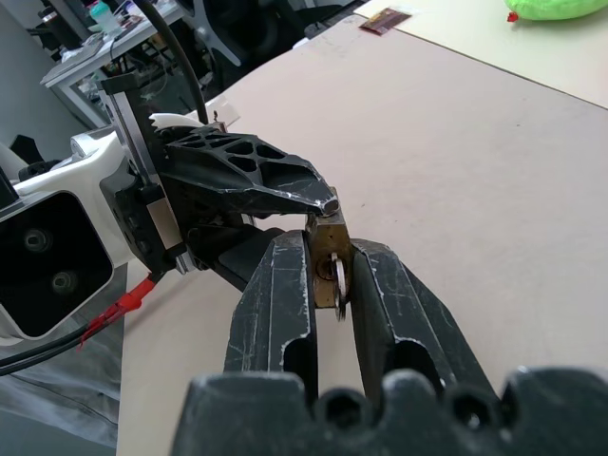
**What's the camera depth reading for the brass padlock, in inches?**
about 3.7in

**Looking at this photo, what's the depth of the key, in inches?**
about 3.6in

